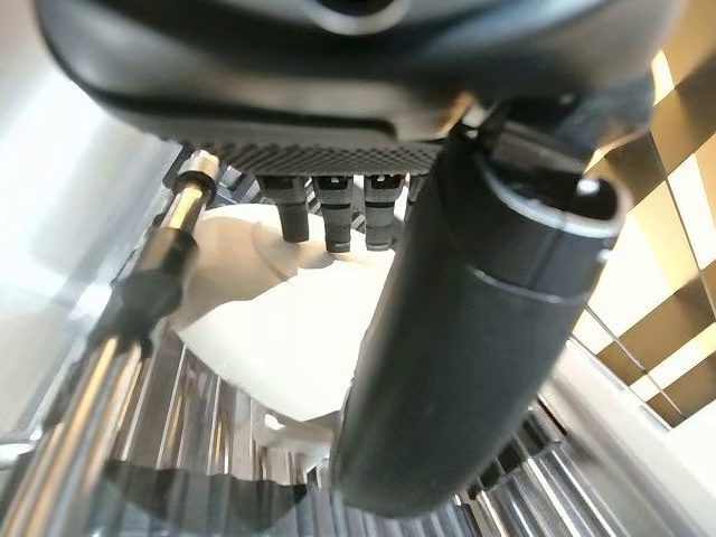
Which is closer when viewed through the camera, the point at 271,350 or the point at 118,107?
the point at 118,107

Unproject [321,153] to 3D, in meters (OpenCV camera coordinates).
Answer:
(-0.010, -0.028, 0.072)

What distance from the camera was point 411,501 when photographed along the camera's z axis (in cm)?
7.9

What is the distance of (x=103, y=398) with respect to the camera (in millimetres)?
112

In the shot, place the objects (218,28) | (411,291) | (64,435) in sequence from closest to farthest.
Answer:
(218,28)
(411,291)
(64,435)

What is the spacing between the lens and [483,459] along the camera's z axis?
0.232 ft

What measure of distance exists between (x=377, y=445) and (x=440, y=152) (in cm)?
6.2

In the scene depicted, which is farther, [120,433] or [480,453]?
[120,433]

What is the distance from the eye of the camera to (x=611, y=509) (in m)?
0.17

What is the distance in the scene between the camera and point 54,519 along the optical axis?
82 mm

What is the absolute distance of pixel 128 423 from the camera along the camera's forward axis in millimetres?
105

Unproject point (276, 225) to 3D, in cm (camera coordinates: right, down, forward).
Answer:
(-4.2, -2.6, 15.2)

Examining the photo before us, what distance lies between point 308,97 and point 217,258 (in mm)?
98

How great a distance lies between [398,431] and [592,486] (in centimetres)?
17.4

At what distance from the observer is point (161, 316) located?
0.12 meters

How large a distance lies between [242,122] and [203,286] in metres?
0.08

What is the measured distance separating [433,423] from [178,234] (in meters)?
0.12

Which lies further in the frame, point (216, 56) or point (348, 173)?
point (348, 173)

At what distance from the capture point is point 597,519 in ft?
0.55

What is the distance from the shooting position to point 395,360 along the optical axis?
0.07 metres

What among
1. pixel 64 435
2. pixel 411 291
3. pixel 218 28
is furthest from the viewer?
pixel 64 435

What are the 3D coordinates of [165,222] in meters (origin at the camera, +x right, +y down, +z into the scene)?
(-0.082, -0.025, 0.137)

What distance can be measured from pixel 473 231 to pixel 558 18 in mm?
27
